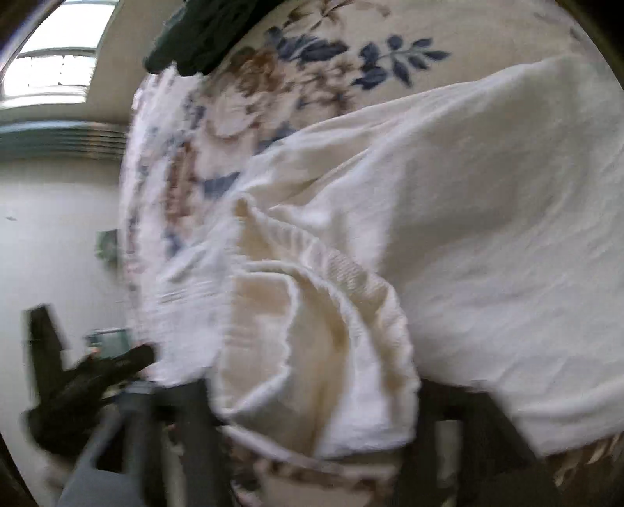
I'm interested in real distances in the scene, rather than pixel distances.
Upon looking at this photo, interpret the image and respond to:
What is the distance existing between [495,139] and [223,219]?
0.239 m

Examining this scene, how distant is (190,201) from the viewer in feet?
0.931

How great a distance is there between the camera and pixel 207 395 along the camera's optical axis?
71 mm

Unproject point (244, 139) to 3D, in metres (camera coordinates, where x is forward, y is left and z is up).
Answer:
(0.211, 0.069, 0.127)

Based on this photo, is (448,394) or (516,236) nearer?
(448,394)

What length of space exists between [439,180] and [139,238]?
626 millimetres

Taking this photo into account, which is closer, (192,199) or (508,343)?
(508,343)

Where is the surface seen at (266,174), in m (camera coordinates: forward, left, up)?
(0.173, 0.035, 0.069)

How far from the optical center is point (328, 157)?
0.151 meters

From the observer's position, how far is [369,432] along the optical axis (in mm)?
61

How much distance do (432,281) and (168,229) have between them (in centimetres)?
37.9

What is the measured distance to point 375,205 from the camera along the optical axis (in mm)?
127

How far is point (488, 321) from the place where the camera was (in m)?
0.096

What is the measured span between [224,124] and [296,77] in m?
0.113

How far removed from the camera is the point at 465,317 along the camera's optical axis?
105mm

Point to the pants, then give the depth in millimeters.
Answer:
(448, 218), 109 millimeters

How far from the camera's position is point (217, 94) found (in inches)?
9.89

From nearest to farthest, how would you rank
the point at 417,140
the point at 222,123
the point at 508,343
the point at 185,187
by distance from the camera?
the point at 508,343 → the point at 417,140 → the point at 222,123 → the point at 185,187
